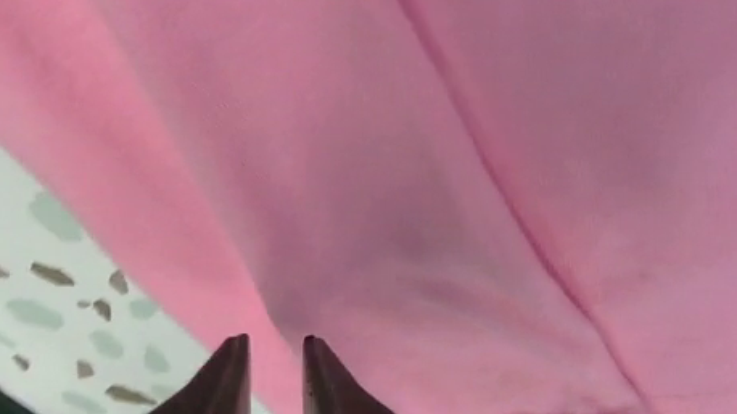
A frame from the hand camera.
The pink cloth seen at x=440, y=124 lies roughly 6.3cm from the fingertips.
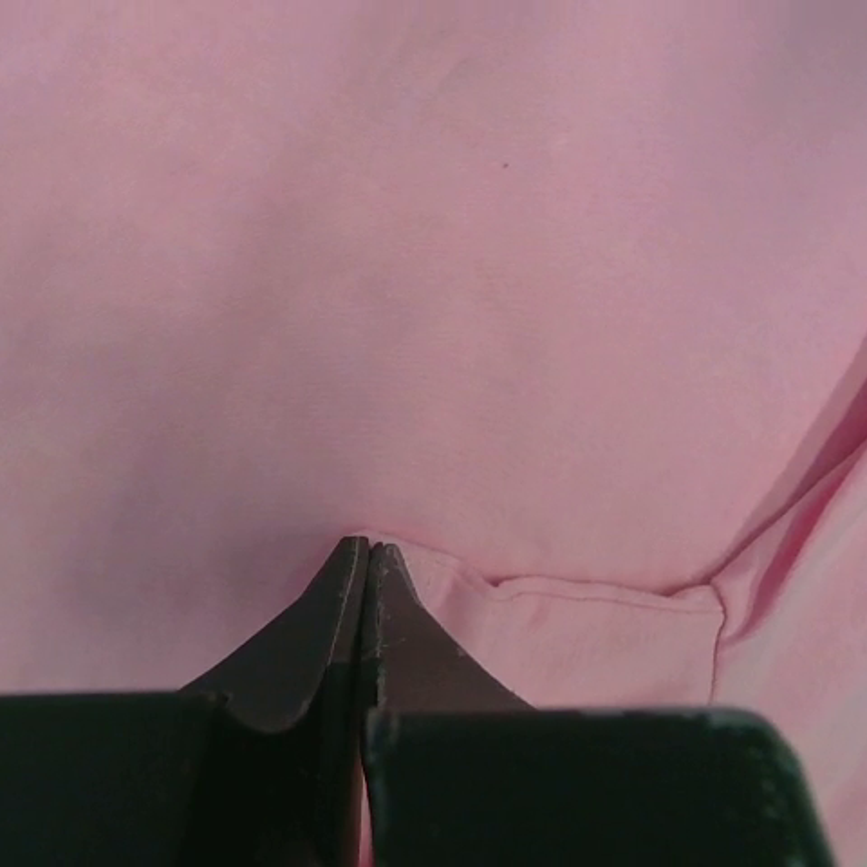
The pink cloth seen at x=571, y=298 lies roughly 7.1cm from the fingertips.
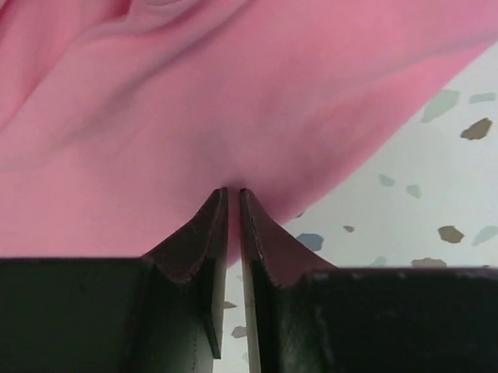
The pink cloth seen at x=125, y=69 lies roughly 6.3cm from the fingertips.
